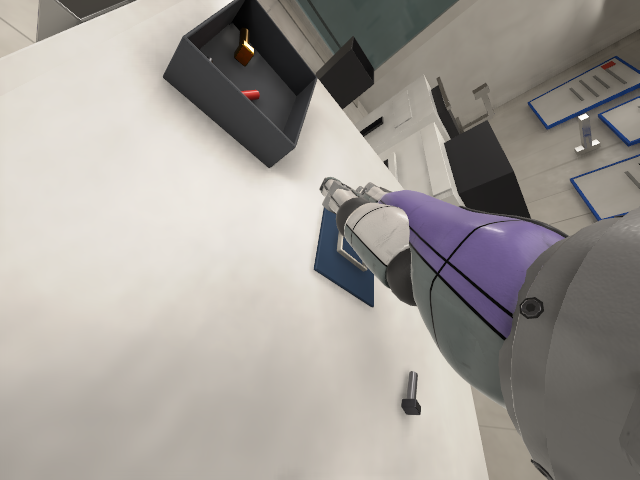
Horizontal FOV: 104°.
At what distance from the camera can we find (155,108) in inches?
7.98

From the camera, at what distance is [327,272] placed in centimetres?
29.2

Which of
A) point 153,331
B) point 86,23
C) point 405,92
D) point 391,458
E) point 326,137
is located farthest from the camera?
point 405,92

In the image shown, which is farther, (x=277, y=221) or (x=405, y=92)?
(x=405, y=92)

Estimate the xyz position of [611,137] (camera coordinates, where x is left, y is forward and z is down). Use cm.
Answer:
(-256.0, 219.2, -90.0)

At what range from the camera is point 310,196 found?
325mm

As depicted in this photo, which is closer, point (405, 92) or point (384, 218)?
point (384, 218)

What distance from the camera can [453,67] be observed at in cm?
297.8

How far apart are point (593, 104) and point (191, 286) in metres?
3.745

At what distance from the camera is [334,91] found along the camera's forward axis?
2436 mm

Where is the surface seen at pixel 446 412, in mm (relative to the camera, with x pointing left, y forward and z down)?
(-210, 414, 286)

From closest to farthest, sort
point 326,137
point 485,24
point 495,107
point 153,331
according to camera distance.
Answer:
1. point 153,331
2. point 326,137
3. point 485,24
4. point 495,107

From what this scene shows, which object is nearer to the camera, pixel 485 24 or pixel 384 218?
pixel 384 218

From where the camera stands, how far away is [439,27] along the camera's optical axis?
2707 millimetres

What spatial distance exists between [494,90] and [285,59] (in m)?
3.907

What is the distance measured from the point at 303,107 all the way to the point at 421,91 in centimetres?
227.8

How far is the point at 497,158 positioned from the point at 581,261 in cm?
137.7

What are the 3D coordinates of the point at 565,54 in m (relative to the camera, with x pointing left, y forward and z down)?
(-2.706, 2.752, -2.045)

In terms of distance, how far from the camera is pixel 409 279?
8.4cm

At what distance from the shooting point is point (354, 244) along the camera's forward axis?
4.36 inches

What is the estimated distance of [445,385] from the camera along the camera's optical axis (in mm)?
446

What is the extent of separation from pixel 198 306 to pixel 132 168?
107 mm
